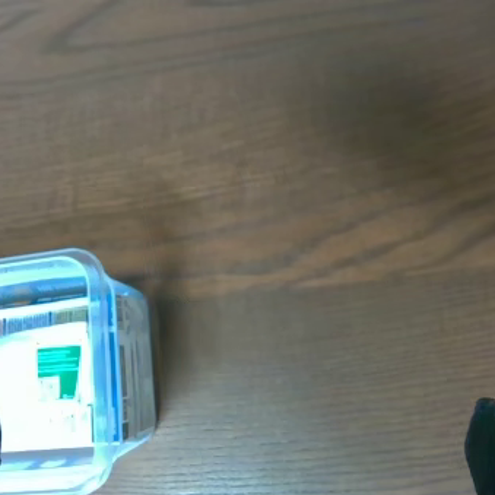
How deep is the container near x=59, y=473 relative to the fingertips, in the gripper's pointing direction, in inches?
The container near x=59, y=473 lies ahead of the gripper tips, along the gripper axis, by 5 inches.
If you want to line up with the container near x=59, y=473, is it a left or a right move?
The side of the gripper that the container near x=59, y=473 is on is the left.
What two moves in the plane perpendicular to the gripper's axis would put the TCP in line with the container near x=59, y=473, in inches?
The in-plane displacement from the gripper axis to the container near x=59, y=473 amounts to 4 inches left and 6 inches down.
